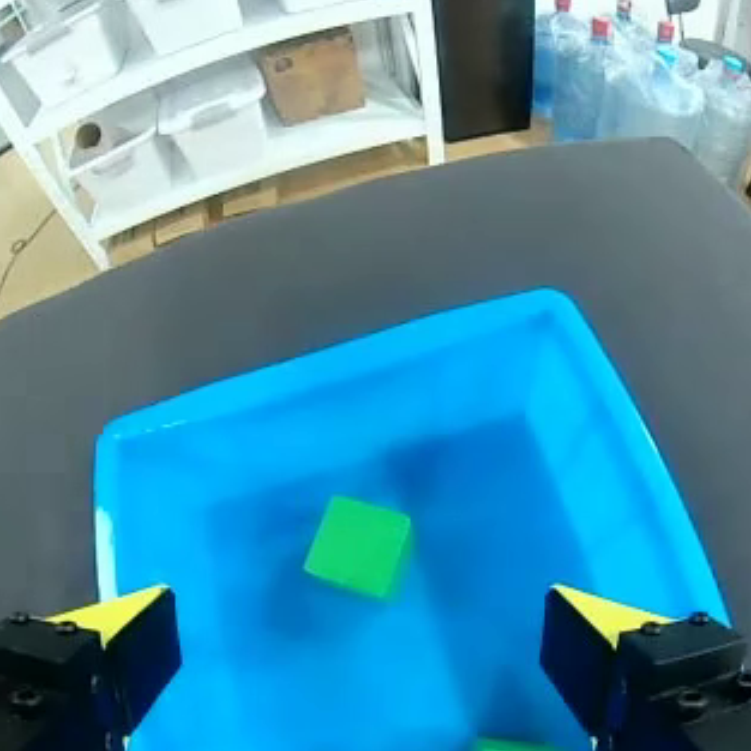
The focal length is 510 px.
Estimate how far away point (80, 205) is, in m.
1.282
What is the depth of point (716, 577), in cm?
17.2
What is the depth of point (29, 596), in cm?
20.9
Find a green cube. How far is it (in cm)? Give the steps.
Pixel: (358, 548)
Edge pixels: (317, 532), (401, 560)
Span in the image = sqrt((401 - 317)^2 + (560 - 532)^2) = 89 px
Physical span ≈ 3.0 cm
Distance from the camera = focal length * physical span / span in the image = 510 * 3.0 / 89 = 17.2 cm
